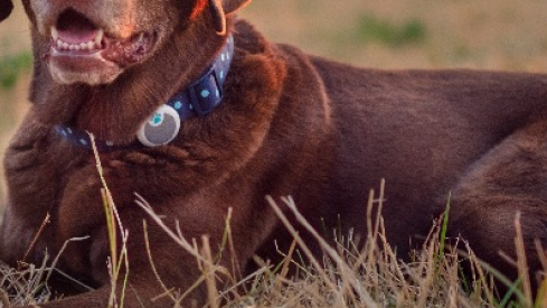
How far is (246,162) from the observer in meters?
3.34

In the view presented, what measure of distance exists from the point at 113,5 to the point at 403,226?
4.08 ft

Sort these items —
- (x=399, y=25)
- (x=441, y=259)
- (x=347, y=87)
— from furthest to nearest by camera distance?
(x=399, y=25) → (x=347, y=87) → (x=441, y=259)

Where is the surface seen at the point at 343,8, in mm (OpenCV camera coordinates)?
(1024, -2138, 15264)

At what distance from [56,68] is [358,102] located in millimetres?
1126

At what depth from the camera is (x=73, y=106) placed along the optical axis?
3.36 meters

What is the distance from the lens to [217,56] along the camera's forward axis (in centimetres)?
344

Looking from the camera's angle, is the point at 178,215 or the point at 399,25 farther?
the point at 399,25

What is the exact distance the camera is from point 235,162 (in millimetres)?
3306

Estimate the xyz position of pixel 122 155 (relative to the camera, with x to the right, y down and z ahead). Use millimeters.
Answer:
(-481, 4, 3260)

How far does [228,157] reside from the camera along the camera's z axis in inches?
130

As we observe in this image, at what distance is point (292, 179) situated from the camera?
11.4ft

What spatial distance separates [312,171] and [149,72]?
65cm

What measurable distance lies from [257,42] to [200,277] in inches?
41.5

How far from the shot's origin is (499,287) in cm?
333

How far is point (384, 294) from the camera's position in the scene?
3.15 meters

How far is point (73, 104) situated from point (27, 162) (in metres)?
0.25

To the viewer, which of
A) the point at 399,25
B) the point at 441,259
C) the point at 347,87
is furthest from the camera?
the point at 399,25

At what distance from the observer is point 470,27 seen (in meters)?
12.1

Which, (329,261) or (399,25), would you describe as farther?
(399,25)

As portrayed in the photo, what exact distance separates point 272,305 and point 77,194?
2.27 feet

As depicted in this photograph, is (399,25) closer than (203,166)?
No

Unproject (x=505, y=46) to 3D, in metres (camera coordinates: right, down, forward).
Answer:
(2.18, -1.02, 10.05)
